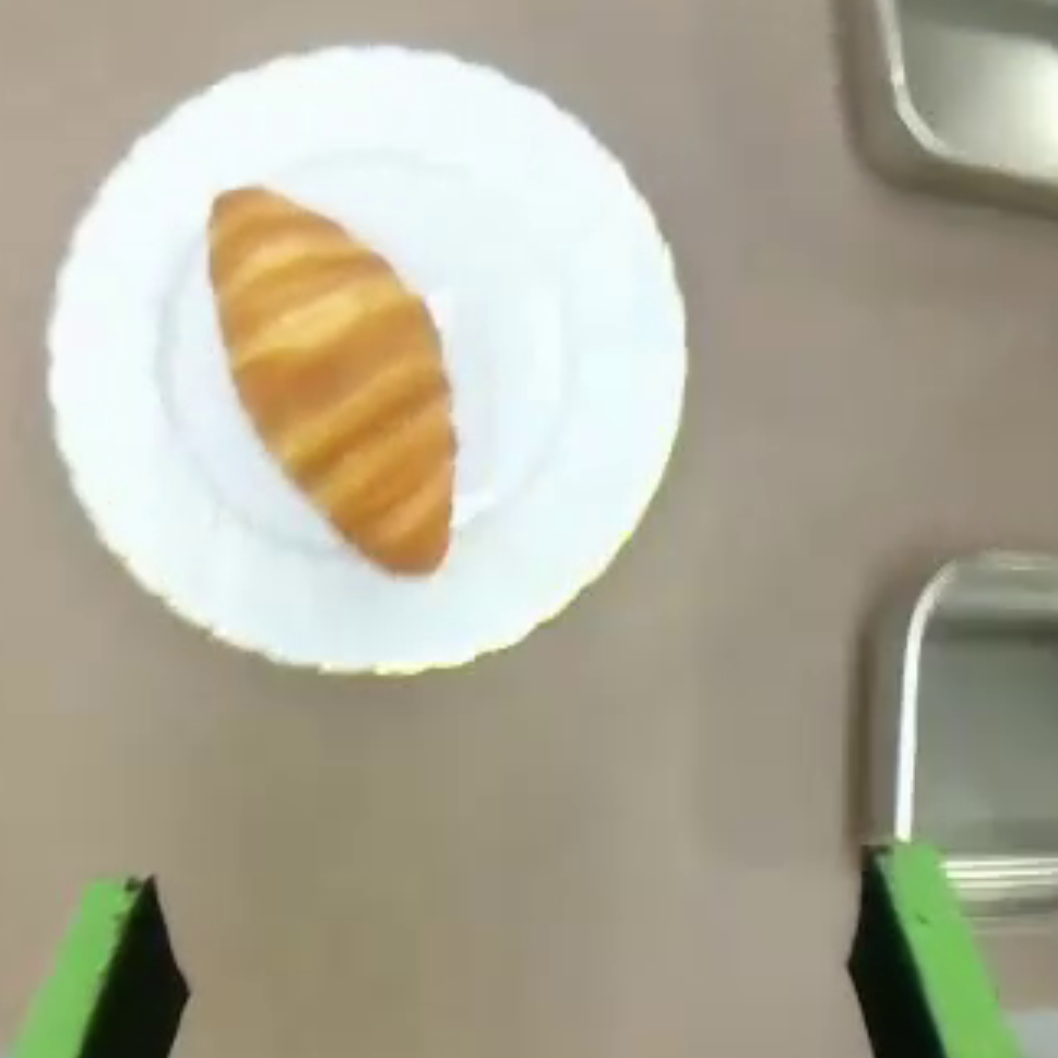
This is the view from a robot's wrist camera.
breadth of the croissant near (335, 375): 6.8 cm
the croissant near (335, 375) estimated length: 12.7 cm
